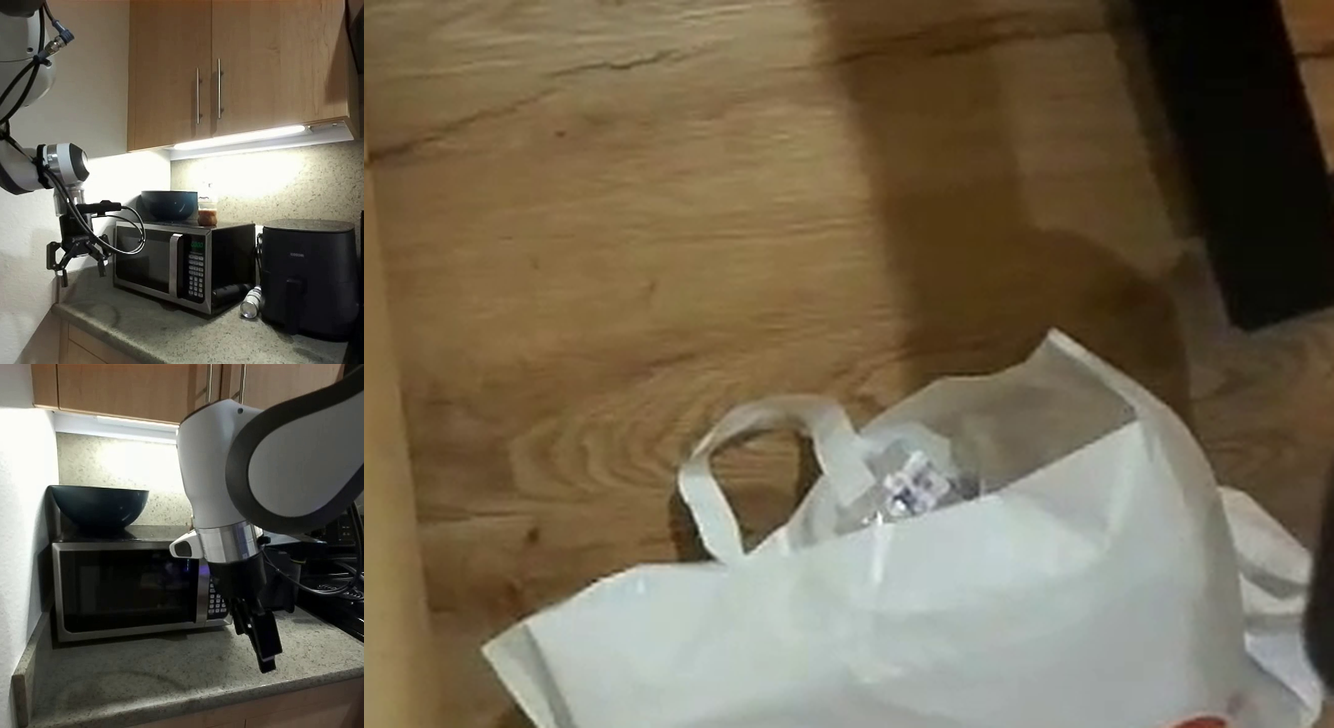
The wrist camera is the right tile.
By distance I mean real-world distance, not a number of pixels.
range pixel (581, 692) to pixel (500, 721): 25.2 cm.
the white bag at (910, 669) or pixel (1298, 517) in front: The white bag at (910, 669).
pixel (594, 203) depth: 115.4 cm.
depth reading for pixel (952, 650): 90.8 cm.
